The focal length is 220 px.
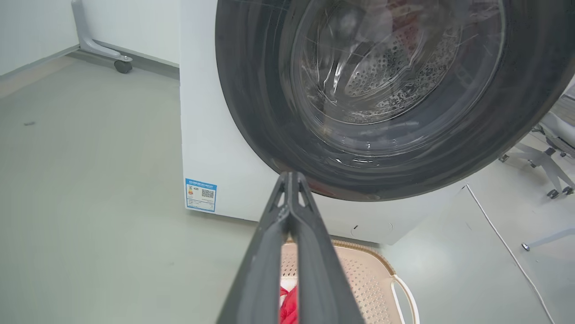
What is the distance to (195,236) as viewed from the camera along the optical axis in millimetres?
526

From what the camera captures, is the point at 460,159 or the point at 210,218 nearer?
the point at 460,159

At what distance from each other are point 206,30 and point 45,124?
643 millimetres

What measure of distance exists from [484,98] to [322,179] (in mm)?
282

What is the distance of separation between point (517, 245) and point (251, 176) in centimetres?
127.6

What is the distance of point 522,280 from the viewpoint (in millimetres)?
814

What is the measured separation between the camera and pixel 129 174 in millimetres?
569

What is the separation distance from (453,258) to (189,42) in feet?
3.291

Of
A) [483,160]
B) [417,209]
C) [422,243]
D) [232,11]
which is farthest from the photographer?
[422,243]

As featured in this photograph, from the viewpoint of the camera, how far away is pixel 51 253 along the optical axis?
39.8cm

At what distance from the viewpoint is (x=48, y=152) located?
1.717ft

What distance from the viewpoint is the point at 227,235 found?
559 millimetres

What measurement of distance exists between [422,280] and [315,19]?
76.6cm

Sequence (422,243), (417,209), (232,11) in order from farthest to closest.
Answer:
(422,243)
(417,209)
(232,11)

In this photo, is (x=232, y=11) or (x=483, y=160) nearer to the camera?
(x=232, y=11)

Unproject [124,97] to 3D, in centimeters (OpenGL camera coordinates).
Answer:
(-58.8, 27.0, -76.6)

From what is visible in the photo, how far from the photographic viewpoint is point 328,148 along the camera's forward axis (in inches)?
15.39

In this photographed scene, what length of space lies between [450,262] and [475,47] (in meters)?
0.745

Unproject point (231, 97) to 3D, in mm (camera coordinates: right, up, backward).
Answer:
(-83, 109, -317)

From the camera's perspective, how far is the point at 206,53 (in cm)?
29.6

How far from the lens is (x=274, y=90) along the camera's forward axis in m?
0.322

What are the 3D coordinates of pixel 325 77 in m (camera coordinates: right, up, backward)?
(0.060, 0.153, -0.352)
